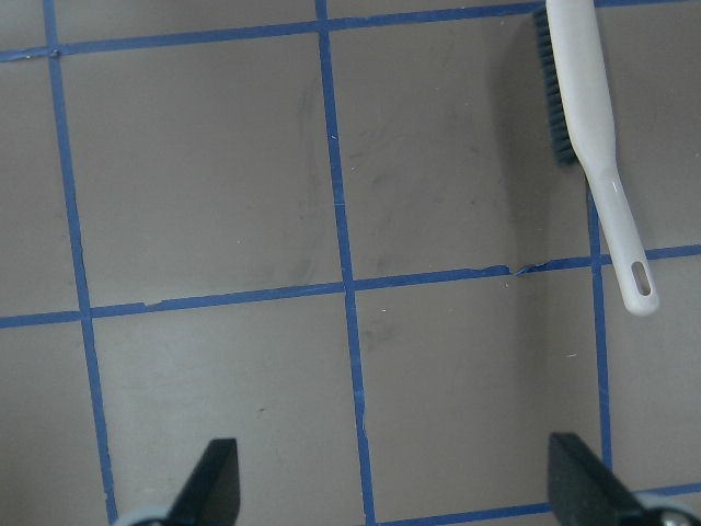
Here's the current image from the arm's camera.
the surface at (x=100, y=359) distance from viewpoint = 0.475 metres
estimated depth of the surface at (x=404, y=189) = 0.475 metres
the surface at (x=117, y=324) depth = 0.474 metres
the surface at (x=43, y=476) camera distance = 0.481 metres
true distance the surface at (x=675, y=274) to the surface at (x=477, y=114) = 0.249 metres
